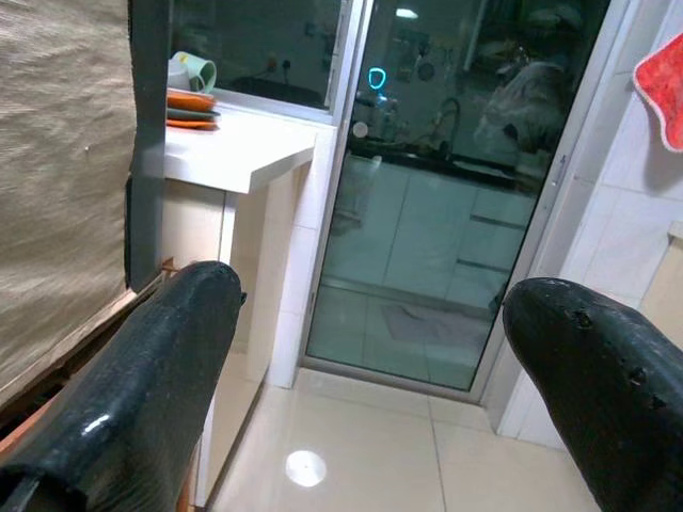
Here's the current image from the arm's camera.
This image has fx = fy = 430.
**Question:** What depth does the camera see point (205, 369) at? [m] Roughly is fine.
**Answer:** approx. 0.08 metres

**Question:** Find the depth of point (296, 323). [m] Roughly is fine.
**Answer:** approx. 1.18 metres

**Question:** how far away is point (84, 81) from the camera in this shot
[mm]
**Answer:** approx. 331 millimetres

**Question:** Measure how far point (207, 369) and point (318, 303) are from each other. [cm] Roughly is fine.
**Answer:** approx. 127 centimetres

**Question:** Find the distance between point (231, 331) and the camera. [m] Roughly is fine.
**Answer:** approx. 0.10 metres

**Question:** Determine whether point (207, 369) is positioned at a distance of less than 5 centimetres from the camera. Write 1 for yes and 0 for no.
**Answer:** 0

